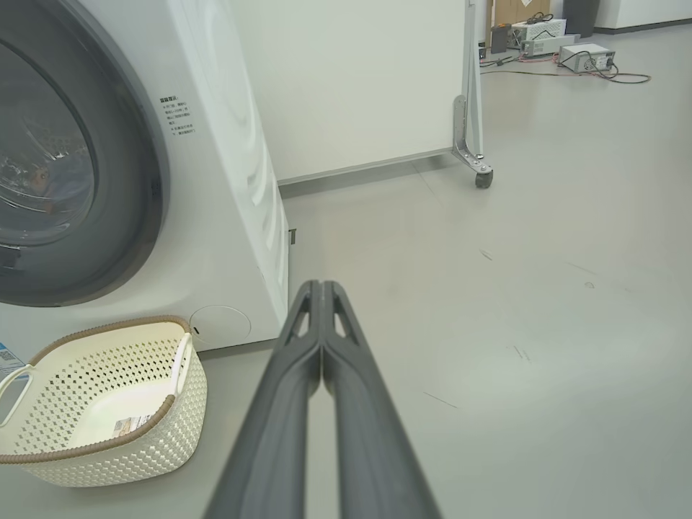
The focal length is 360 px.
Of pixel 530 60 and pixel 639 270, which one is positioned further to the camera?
pixel 530 60

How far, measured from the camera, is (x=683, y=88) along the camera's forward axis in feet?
4.88

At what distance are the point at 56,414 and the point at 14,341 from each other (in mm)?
159

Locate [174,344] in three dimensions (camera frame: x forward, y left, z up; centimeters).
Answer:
(56.9, 29.1, -14.5)

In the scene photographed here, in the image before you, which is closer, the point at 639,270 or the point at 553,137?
the point at 639,270

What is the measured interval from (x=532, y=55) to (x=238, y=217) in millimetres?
2537

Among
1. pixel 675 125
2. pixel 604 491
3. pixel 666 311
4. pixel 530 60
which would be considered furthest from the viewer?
pixel 530 60

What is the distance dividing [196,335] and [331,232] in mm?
468

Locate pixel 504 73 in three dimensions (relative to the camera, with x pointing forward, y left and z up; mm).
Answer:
(2029, -878, 1035)

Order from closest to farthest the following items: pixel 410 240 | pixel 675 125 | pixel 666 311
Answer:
pixel 666 311
pixel 410 240
pixel 675 125

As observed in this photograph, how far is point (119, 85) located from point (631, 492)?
2.397ft

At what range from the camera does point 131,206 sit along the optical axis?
39.4cm

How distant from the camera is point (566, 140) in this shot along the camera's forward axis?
121.7cm

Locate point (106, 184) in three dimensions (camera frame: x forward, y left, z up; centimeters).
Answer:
(38.4, 28.3, 8.8)

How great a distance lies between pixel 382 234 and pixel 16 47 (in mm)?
758

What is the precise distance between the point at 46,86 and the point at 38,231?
7.38 inches

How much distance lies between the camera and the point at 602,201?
0.91 m

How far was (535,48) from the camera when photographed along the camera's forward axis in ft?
7.45

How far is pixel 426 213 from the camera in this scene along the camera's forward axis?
0.97 metres

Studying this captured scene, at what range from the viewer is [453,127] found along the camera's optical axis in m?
1.09

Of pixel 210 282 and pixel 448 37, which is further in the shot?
pixel 448 37

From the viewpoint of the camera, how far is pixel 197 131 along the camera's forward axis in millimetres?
406

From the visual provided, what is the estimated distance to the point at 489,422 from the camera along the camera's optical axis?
51.4cm
